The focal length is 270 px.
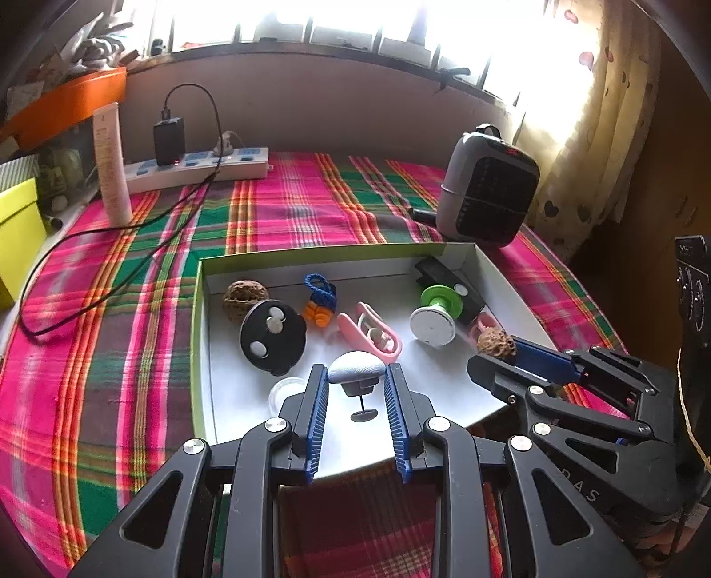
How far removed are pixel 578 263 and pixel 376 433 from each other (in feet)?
3.44

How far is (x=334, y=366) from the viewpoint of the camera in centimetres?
11.3

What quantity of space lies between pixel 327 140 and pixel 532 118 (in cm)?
52.7

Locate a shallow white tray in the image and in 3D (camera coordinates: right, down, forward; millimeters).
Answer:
[449, 255], at (88, -43, 246)

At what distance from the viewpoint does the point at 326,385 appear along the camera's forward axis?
109 mm

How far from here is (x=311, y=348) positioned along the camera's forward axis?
17.6 cm

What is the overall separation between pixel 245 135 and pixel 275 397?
1.682ft

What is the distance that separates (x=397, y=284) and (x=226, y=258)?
0.456 ft

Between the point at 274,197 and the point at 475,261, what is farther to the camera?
the point at 274,197

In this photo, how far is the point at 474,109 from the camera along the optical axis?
0.49 m

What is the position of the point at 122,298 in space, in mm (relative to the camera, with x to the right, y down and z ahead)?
(-192, -3, 165)

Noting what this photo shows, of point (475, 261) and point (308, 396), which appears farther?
point (475, 261)

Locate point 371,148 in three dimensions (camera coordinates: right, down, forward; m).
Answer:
(0.034, -0.330, 0.524)

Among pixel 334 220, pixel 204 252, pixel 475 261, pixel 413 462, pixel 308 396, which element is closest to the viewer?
pixel 413 462

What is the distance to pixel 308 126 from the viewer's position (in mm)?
460

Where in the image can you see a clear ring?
[284,391]

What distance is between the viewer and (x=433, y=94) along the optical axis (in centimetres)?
45.7

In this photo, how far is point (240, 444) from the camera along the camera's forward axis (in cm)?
6.7

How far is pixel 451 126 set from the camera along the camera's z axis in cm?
52.1
